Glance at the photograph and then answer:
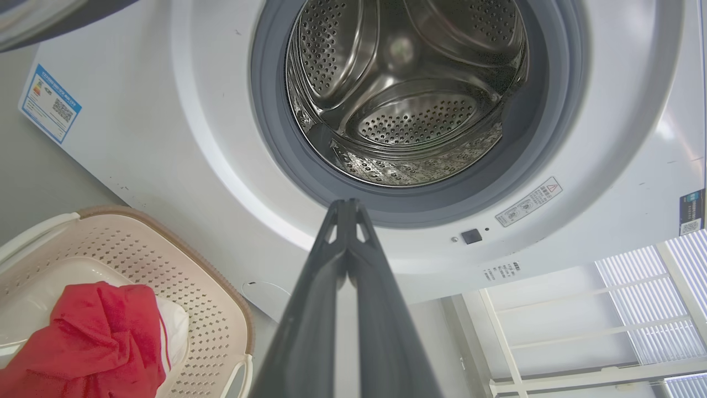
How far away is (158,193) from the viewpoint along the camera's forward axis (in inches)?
16.39

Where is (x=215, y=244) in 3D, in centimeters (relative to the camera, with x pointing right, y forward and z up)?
(-23.4, 46.6, -9.0)

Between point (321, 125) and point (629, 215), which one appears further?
point (321, 125)

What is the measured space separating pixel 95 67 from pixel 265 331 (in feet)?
1.790

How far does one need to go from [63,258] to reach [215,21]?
385mm

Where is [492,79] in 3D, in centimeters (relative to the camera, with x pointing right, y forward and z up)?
(32.1, 61.2, 25.6)

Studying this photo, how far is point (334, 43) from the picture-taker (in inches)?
24.63

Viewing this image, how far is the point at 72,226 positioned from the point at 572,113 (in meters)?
0.558

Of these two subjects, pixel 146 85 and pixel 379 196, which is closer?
pixel 146 85

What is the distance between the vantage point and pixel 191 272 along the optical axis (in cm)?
40.3

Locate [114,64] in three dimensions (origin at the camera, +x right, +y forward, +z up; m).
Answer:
(-0.272, 0.300, 0.147)

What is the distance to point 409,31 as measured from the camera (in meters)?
0.577

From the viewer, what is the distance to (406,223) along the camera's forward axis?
1.277ft

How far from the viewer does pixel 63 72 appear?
31.8cm

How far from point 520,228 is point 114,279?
1.977ft

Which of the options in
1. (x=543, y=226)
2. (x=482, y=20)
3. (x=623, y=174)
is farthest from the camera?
(x=482, y=20)

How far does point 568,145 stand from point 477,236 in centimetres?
15.8

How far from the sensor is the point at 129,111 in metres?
0.335

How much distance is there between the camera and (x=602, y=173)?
0.289m

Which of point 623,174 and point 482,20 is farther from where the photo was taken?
point 482,20

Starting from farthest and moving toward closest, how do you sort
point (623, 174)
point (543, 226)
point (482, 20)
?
point (482, 20)
point (543, 226)
point (623, 174)

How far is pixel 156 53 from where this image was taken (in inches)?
11.18

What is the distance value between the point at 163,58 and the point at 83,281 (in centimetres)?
34.9
